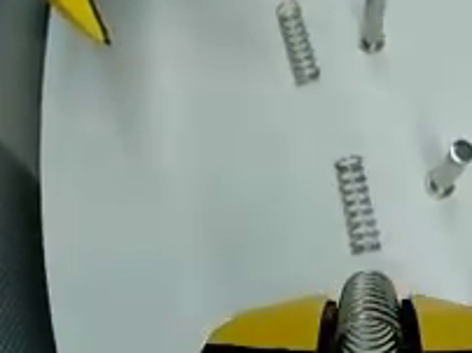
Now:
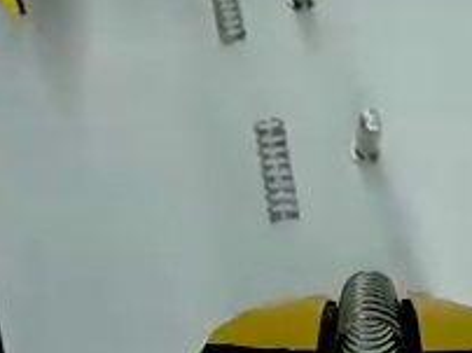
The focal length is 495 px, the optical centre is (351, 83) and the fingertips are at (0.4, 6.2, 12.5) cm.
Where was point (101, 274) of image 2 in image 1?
[174, 308]
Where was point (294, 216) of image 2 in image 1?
[377, 248]
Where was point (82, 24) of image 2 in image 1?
[148, 60]
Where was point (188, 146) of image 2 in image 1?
[266, 182]
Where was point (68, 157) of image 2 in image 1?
[138, 192]
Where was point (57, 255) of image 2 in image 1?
[125, 290]
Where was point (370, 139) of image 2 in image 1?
[453, 172]
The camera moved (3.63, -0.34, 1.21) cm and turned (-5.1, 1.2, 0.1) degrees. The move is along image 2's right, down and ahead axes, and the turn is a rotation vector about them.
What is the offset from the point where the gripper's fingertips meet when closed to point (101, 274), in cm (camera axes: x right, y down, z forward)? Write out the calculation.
In image 1: (174, 308)
Lens distortion: too large to triangulate
Estimated depth: about 22.8 cm
Right of the camera: about -13.5 cm
Down from the camera: about 10.3 cm
From the fingertips = (right, down, depth) - fingertips = (-13.5, 10.3, 22.8) - (0.4, 6.2, 12.5) = (-13.9, 4.1, 10.3) cm
Between the fingers? no
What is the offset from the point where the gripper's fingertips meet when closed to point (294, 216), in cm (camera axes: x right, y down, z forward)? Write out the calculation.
In image 1: (377, 248)
Lens distortion: small
With the camera's turn undone = (377, 248) rotated by (5.1, -1.2, -0.1) degrees = (366, 200)
Shift in x = 366 - 294 = 72 px
Pixels from centre = 366 - 351 = 15 px
Depth = (focal length * move right - pixels from centre * move ahead) / shift = (495 * 3.63 - 15 * 1.21) / 72 = (1796.85 - 18.15) / 72 = 1778.7 / 72 = 24.7 cm
Right of the camera: about -2.9 cm
Down from the camera: about 6.9 cm
From the fingertips = (right, down, depth) - fingertips = (-2.9, 6.9, 24.7) - (0.4, 6.2, 12.5) = (-3.3, 0.7, 12.2) cm
Between the fingers? no
